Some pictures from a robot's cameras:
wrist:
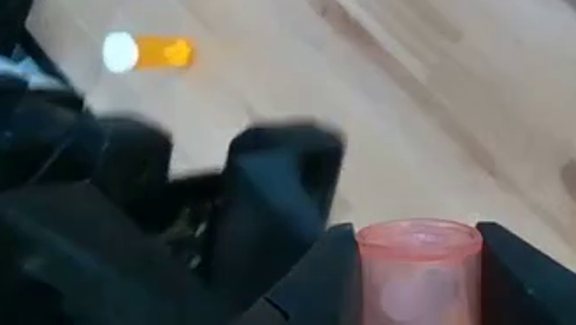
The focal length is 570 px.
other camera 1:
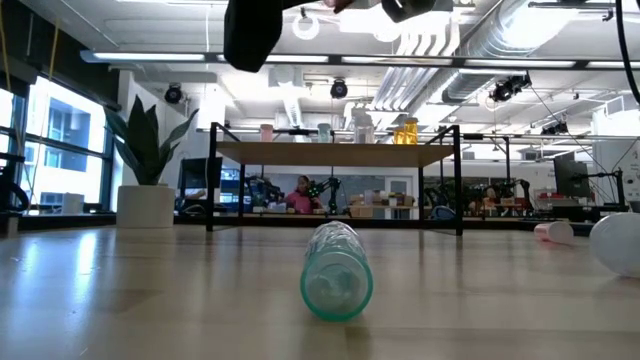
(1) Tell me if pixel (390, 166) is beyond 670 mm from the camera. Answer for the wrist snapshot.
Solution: no
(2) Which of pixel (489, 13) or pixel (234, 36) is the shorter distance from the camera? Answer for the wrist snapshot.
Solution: pixel (489, 13)
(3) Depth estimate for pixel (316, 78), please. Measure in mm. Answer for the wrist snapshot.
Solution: 381 mm
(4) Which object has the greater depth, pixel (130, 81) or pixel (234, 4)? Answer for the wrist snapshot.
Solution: pixel (130, 81)
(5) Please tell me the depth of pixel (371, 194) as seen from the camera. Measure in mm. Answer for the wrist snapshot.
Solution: 372 mm
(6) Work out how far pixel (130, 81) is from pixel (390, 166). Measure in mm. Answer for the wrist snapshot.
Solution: 245 mm
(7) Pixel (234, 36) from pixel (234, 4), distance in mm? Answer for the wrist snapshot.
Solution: 22 mm
